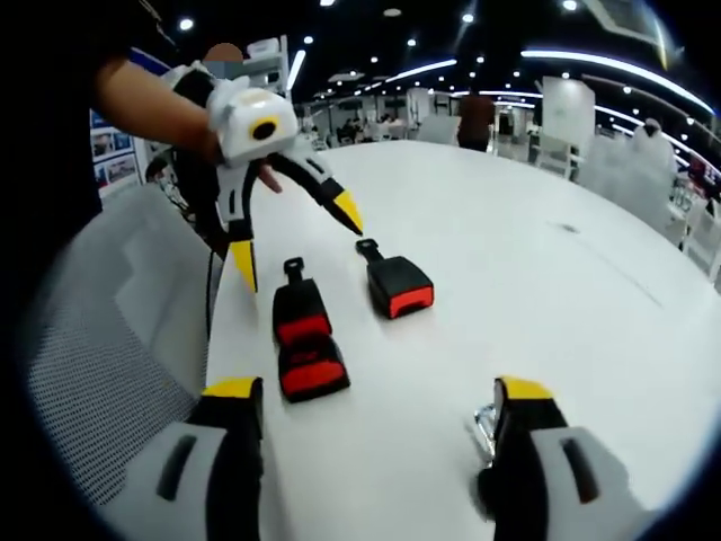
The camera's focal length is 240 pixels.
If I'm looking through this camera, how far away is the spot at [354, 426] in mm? Roughly 143 mm.
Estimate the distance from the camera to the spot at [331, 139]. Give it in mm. Roughly 5391 mm.
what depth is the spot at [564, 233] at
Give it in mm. Roughly 335 mm.
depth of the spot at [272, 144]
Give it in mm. Roughly 183 mm.
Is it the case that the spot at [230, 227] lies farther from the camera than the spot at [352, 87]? No.
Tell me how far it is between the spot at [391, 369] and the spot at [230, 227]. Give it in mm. Roughly 194 mm.
